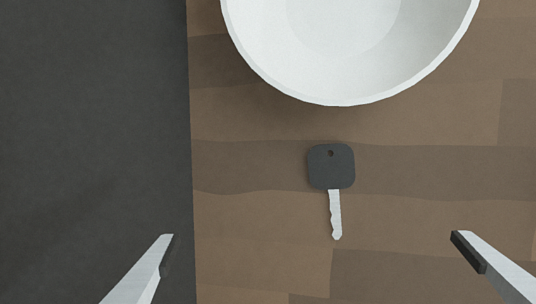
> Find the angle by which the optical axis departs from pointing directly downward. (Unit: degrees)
13 deg.
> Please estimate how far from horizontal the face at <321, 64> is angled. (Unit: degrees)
36 deg.
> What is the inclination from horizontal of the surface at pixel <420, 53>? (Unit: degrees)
63 deg.
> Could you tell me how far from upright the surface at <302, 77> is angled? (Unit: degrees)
33 deg.
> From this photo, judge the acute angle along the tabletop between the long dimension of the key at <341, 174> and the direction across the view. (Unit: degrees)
84 deg.
